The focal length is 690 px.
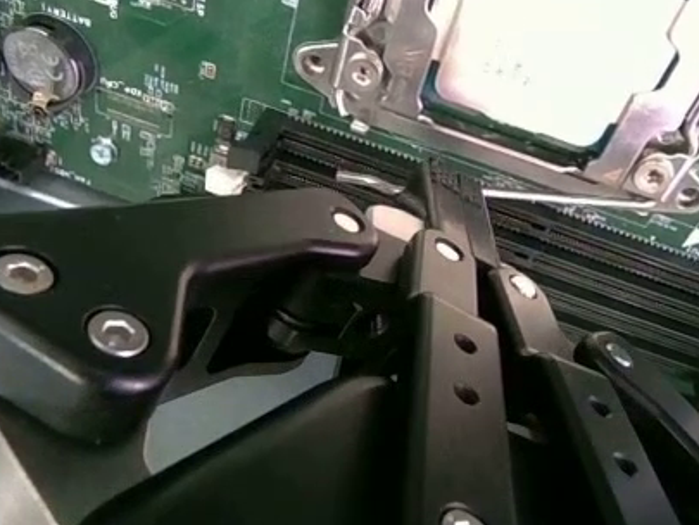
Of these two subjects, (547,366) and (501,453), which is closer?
(501,453)

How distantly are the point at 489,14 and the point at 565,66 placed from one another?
0.062 feet

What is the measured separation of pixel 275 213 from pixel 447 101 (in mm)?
65

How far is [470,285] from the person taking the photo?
4.46 inches

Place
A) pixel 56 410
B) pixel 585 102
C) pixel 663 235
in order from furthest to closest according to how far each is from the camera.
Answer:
pixel 663 235 > pixel 585 102 > pixel 56 410

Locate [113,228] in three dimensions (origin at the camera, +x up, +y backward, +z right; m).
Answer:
(0.004, -0.088, -0.030)

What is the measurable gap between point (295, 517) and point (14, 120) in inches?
6.62

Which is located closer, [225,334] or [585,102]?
[225,334]

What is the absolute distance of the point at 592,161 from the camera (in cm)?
15.1

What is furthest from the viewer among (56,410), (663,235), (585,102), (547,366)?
(663,235)

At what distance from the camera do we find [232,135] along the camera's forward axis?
0.179 m

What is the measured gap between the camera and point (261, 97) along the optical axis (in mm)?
170

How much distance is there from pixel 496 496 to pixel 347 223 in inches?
2.19

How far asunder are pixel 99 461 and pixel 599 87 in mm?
118

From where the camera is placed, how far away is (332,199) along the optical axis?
118mm

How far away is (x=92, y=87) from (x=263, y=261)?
0.109 m

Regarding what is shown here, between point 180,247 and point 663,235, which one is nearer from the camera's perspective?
point 180,247

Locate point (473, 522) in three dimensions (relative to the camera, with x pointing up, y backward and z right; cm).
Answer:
(-2.5, -6.7, 1.2)

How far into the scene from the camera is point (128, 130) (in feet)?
0.612

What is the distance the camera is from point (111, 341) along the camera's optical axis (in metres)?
0.073

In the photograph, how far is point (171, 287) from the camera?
0.083m

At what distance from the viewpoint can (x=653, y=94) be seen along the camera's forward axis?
0.138 metres

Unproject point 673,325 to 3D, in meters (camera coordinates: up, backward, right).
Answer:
(-0.017, -0.179, 0.087)
